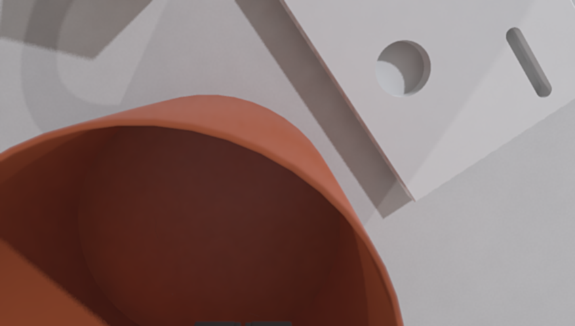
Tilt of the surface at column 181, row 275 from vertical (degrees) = 90
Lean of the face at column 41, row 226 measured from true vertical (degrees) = 1
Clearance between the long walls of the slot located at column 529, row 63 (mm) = 5
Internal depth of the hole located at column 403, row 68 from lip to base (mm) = 7
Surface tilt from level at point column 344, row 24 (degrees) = 0
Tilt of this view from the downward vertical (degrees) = 12
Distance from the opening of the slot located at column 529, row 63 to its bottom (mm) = 6
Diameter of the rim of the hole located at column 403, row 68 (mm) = 17
